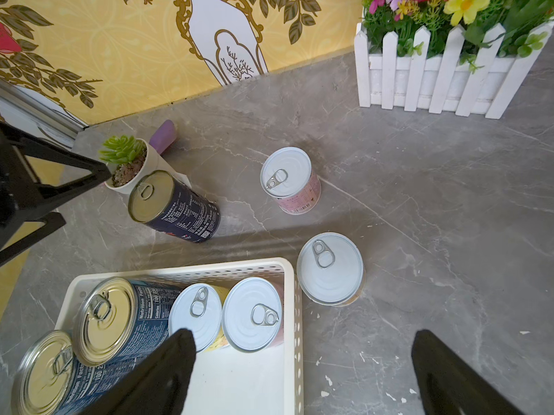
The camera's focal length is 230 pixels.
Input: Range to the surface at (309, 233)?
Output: Approximately 34.8 cm.
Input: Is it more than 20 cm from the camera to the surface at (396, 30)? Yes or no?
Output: Yes.
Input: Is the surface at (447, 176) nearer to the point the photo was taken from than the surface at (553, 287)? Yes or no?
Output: No.
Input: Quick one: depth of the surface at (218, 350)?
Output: Approximately 33.2 cm.
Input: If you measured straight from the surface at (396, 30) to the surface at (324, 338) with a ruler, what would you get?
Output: Approximately 36.9 cm.
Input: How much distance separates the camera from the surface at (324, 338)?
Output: Approximately 29.0 cm.
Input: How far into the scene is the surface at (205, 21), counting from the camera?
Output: Approximately 46.2 cm.
